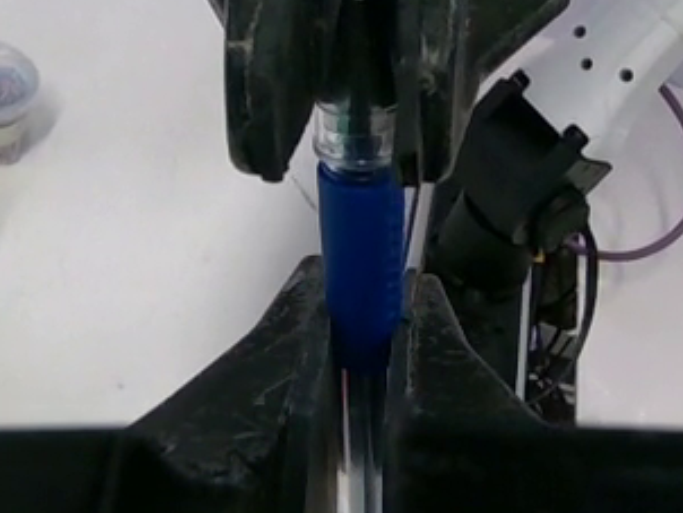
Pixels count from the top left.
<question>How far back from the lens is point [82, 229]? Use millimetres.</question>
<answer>544 mm</answer>
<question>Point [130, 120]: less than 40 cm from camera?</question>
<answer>No</answer>
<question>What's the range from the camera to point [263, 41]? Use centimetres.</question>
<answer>8.0 cm</answer>
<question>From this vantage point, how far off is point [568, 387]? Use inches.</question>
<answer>22.2 in</answer>
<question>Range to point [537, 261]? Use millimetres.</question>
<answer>558 mm</answer>
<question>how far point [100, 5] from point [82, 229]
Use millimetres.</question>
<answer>216 mm</answer>
